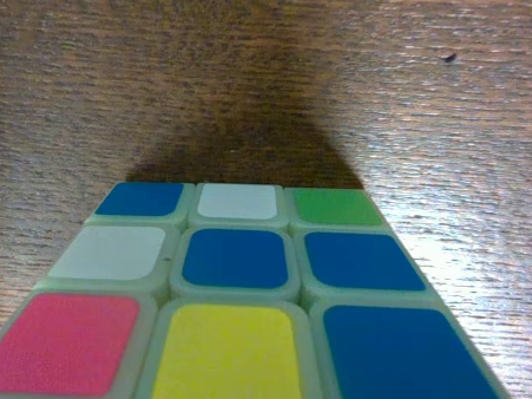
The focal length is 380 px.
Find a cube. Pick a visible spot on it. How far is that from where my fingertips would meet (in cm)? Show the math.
Where the fingertips would meet: pixel (218, 325), depth ≈ 9.5 cm
Cube: pixel (231, 351), depth ≈ 4.4 cm
Forward = object depth - fingertip depth = 4.4 - 9.5 = -5.1 cm
Right of the fingertips ≈ 0.2 cm
Down from the fingertips ≈ -1.6 cm
Total distance = √(forward² + right² + down²) = √((-5.1)² + 0.2² + (-1.6)²) = 5.3 cm
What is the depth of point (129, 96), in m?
0.081
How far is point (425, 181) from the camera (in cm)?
8.3
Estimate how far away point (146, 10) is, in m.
0.074
